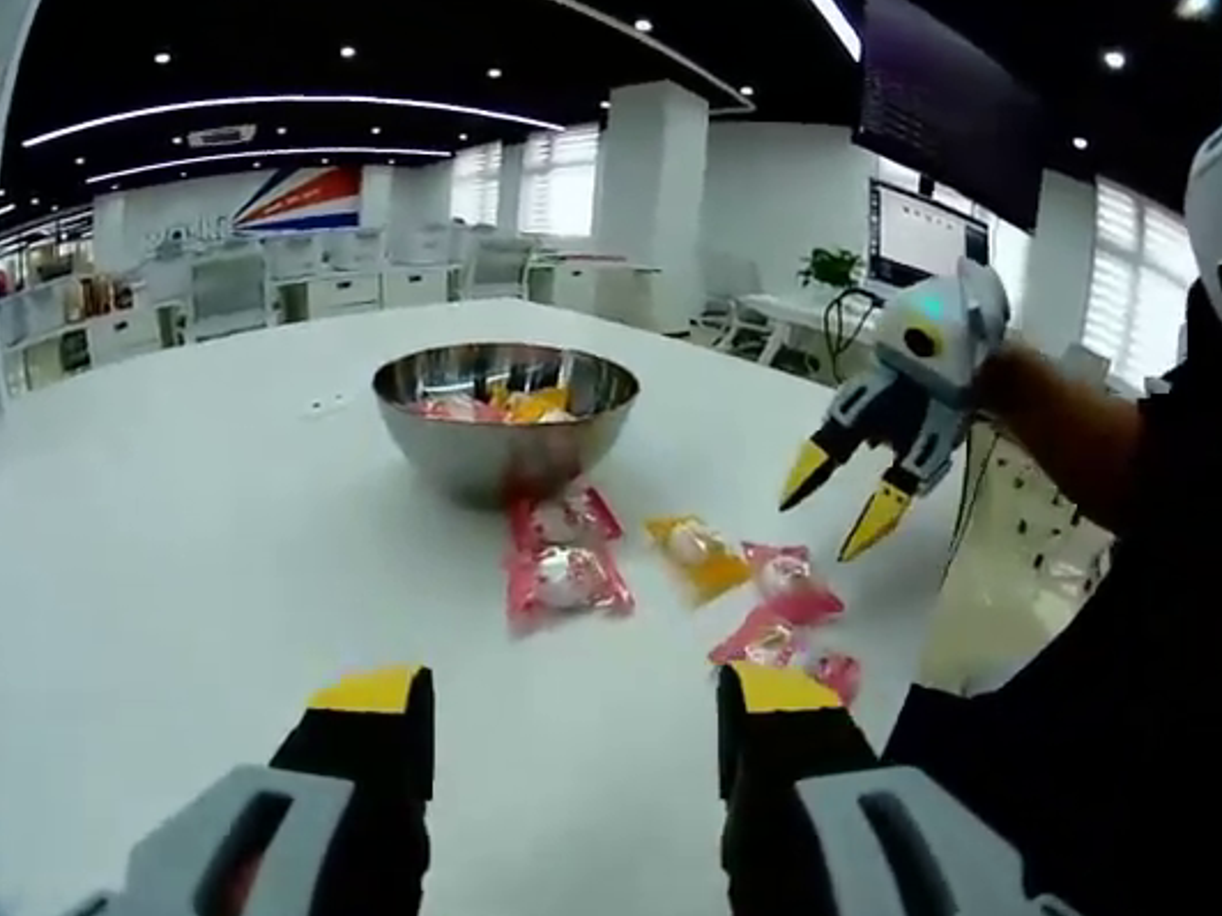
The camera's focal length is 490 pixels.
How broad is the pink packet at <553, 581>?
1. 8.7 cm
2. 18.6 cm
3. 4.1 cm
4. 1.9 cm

3. 4.1 cm

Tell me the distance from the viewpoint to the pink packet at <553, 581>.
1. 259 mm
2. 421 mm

1. 259 mm

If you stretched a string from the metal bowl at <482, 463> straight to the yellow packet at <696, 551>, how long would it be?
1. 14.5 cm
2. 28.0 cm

1. 14.5 cm

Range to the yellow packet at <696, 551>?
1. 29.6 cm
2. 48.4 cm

1. 29.6 cm

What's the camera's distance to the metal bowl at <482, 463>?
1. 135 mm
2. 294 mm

2. 294 mm

